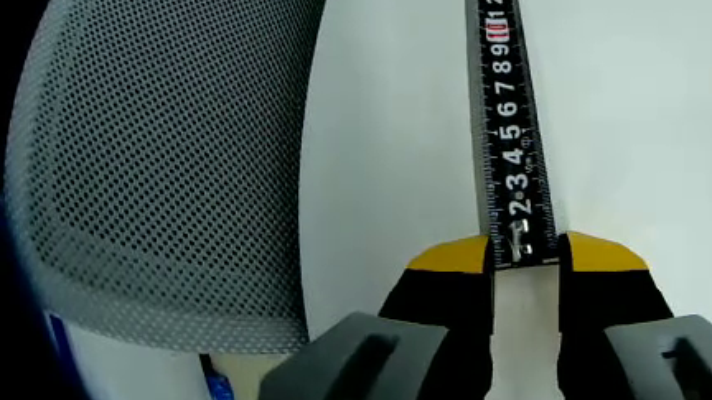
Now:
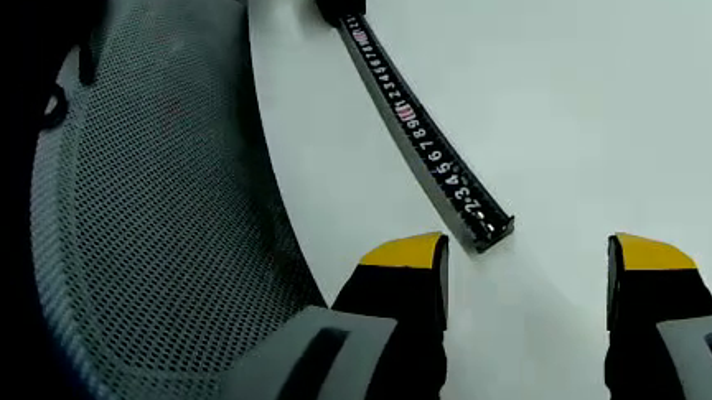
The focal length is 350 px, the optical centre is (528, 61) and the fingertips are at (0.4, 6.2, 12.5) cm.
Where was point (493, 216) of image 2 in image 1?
[540, 234]
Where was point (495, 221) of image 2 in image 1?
[538, 242]
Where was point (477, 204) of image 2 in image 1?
[527, 208]
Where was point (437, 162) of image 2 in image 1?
[506, 119]
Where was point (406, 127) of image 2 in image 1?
[488, 50]
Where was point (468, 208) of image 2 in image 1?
[514, 208]
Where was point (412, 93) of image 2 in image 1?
[517, 6]
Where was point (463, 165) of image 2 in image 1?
[538, 140]
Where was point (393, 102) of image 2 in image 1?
[486, 10]
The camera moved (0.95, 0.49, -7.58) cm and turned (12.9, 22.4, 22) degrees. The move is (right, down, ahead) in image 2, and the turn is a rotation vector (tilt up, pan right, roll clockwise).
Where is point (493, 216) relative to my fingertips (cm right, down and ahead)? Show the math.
Match in image 1: (540, 234)
Lens distortion: significant, but it mostly cancels in the depth
Without the rotation = (540, 234) rotated by (-12.9, -22.4, -22) degrees = (488, 359)
Disparity in y = 359 − 216 = 143 px
Pixels from centre = 359 − 61 = 298 px
Depth = (focal length × move down − pixels from centre × move ahead) ÷ disparity = (350 × 0.49 − 298 × (-7.58)) ÷ 143 = (171.5 − (-2258.84)) ÷ 143 = 2430.34 ÷ 143 = 17.0 cm
Right of the camera ≈ -1.8 cm
Down from the camera ≈ 8.1 cm
Offset = (right, down, depth) − fingertips = (-1.8, 8.1, 17.0) − (0.4, 6.2, 12.5) = (-2.2, 1.9, 4.5) cm
Would the fingertips close on that exact spot? no
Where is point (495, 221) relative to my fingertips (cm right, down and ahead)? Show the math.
Match in image 1: (538, 242)
Lens distortion: significant, but it mostly cancels in the depth
Without the rotation = (538, 242) rotated by (-12.9, -22.4, -22) degrees = (489, 370)
Disparity in y = 370 − 221 = 149 px
Pixels from centre = 370 − 61 = 309 px
Depth = (focal length × move down − pixels from centre × move ahead) ÷ disparity = (350 × 0.49 − 309 × (-7.58)) ÷ 149 = (171.5 − (-2342.22)) ÷ 149 = 2513.72 ÷ 149 = 16.9 cm
Right of the camera ≈ -1.7 cm
Down from the camera ≈ 8.3 cm
Offset = (right, down, depth) − fingertips = (-1.7, 8.3, 16.9) − (0.4, 6.2, 12.5) = (-2.1, 2.1, 4.4) cm
Would the fingertips close on that exact spot? no
